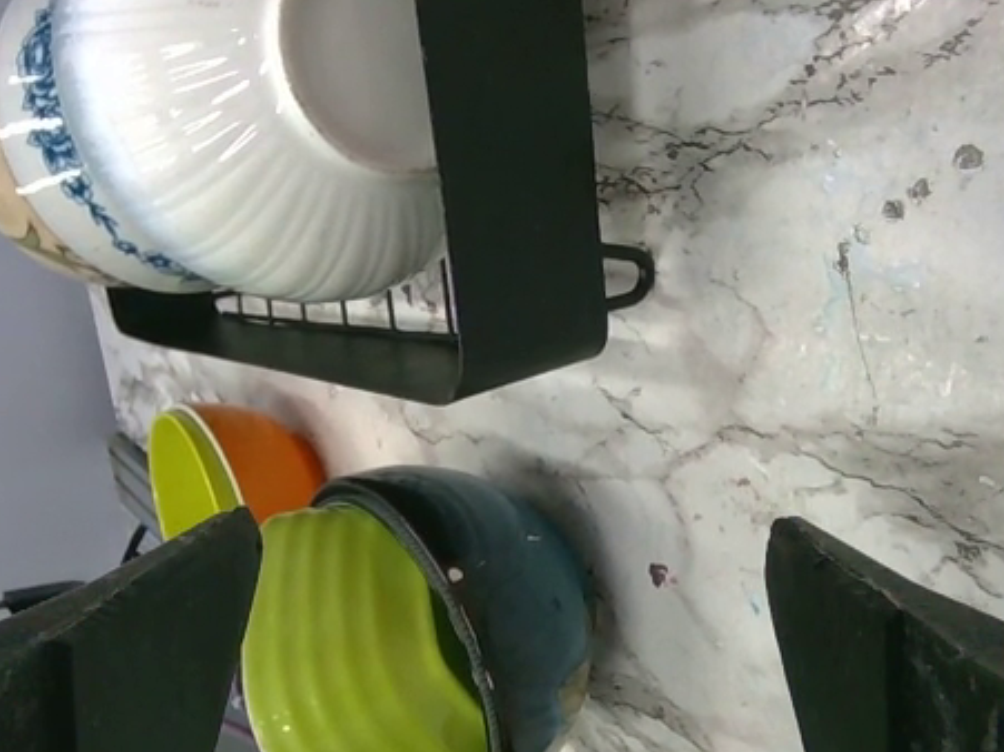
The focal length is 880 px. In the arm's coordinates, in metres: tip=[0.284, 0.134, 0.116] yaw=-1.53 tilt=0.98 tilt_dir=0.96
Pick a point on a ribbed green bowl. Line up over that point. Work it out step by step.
Ribbed green bowl: pixel (357, 706)
Spot straight below the gripper: (847, 403)
Error right in the picture ≈ -0.077 m
Error up in the picture ≈ -0.083 m
Picture right, in the arm's axes = (cos(yaw), sin(yaw)) = (cos(-1.53), sin(-1.53)) = (0.041, -0.999)
Picture up, in the arm's axes = (-sin(yaw), cos(yaw)) = (0.999, 0.041)
Move = error right × picture right + error up × picture up = -0.077 × (0.041, -0.999) + (-0.083) × (0.999, 0.041) = (-0.086, 0.074) m
New position = tip + move = (0.284, 0.134) + (-0.086, 0.074) = (0.198, 0.208) m
Length of the move = √((-0.086)² + 0.074²) = 0.113 m
Lined up to begin with (within 0.02 m)? 0.113 ≥ 0.02, so no
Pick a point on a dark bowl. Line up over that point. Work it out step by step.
Dark bowl: pixel (535, 595)
Spot straight below the gripper: (847, 403)
Error right in the picture ≈ -0.076 m
Error up in the picture ≈ -0.072 m
Picture right, in the arm's axes = (cos(yaw), sin(yaw)) = (cos(-1.53), sin(-1.53)) = (0.041, -0.999)
Picture up, in the arm's axes = (-sin(yaw), cos(yaw)) = (0.999, 0.041)
Move = error right × picture right + error up × picture up = -0.076 × (0.041, -0.999) + (-0.072) × (0.999, 0.041) = (-0.075, 0.073) m
New position = tip + move = (0.284, 0.134) + (-0.075, 0.073) = (0.209, 0.207) m
Length of the move = √((-0.075)² + 0.073²) = 0.105 m
Lined up to begin with (within 0.02 m)? 0.105 ≥ 0.02, so no
